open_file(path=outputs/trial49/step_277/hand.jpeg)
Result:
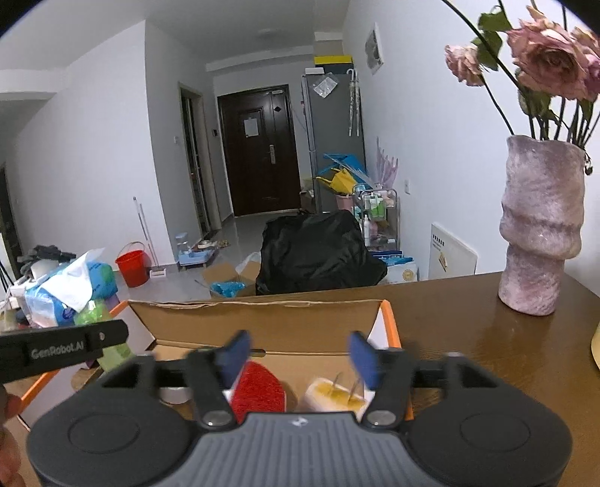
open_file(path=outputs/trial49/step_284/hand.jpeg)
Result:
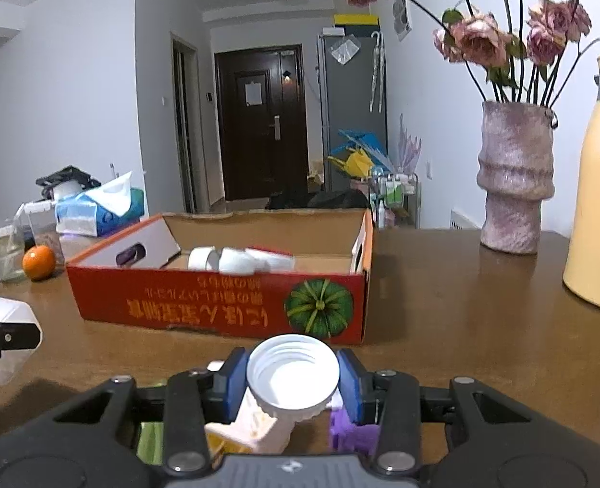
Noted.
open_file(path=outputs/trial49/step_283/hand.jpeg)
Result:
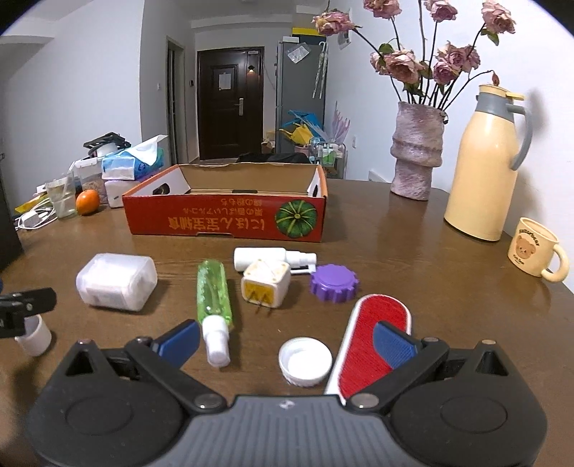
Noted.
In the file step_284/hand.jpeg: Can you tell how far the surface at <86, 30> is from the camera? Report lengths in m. 2.23
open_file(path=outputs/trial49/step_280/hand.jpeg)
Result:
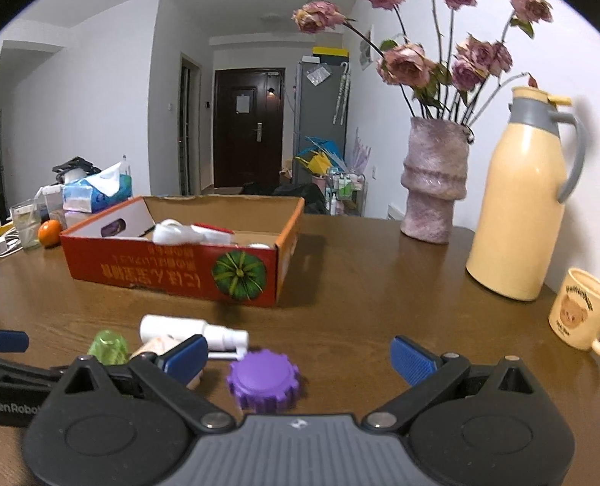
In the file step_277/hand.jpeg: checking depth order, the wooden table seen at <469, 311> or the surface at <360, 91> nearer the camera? wooden table seen at <469, 311>
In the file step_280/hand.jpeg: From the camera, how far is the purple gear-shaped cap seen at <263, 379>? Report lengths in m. 0.18
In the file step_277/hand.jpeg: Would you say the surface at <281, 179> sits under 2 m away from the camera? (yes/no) no
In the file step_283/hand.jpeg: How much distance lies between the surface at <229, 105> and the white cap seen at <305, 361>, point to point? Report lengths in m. 4.84
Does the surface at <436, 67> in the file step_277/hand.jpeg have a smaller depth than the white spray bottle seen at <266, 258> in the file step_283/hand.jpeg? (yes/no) no
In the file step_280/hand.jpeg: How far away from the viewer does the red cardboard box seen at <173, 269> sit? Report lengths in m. 0.29
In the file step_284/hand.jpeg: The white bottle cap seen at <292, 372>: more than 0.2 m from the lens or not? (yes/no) no
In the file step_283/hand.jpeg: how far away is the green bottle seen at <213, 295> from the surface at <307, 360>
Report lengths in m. 0.11
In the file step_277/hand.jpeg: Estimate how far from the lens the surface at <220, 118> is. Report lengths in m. 3.92
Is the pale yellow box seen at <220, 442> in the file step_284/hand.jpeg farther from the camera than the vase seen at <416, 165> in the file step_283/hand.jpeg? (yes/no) no
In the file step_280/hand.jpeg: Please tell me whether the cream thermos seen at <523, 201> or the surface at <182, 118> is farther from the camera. surface at <182, 118>
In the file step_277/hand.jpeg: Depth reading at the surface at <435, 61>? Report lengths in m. 0.83
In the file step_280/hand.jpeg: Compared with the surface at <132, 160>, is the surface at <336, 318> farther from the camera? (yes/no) no
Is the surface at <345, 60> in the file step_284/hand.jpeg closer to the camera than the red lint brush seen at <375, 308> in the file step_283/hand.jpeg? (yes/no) no
